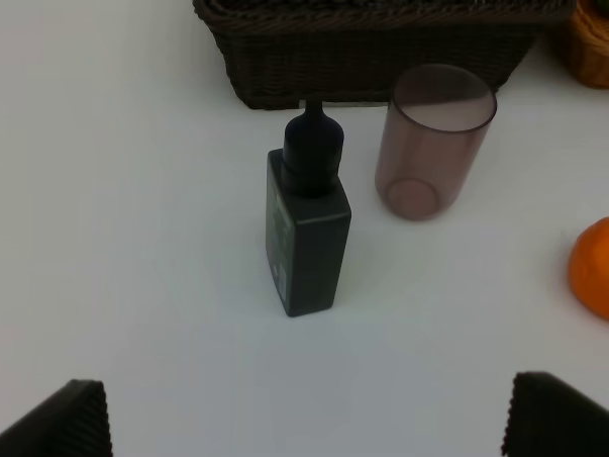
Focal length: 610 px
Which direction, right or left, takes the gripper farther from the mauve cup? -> Left
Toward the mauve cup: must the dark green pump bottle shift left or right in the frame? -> Right
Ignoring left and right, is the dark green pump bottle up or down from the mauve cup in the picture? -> Down
